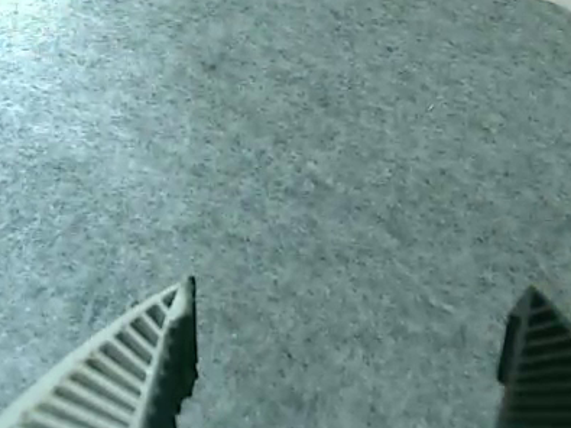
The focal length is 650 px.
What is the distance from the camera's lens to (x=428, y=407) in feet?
0.765

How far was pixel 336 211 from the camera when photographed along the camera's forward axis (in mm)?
279

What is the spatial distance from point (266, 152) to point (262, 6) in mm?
116

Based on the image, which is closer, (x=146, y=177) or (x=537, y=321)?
(x=537, y=321)

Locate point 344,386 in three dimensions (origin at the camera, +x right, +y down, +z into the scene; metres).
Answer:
(0.021, 0.060, 0.229)

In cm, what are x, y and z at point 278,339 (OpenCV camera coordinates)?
(-0.3, 4.5, 23.4)

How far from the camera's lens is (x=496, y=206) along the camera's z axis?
309mm

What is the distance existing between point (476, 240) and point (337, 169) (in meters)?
0.069

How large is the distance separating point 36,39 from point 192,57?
73 millimetres

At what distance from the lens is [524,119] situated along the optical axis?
360mm

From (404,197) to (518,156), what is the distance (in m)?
0.081

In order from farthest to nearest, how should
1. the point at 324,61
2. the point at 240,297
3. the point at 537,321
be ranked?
1. the point at 324,61
2. the point at 240,297
3. the point at 537,321

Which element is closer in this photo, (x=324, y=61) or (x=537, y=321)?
(x=537, y=321)

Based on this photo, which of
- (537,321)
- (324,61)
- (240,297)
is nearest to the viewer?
(537,321)

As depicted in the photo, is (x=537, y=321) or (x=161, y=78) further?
(x=161, y=78)

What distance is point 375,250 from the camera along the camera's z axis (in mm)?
272

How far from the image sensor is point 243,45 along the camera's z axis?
13.31 inches

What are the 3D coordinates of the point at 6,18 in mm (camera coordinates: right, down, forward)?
(-130, -92, 300)

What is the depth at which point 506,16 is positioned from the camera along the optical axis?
1.396 feet

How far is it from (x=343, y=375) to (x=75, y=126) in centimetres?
14.8

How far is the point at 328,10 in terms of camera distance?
0.379 m

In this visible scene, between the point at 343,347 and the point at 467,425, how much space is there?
50 millimetres

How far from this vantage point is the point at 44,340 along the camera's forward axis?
212mm
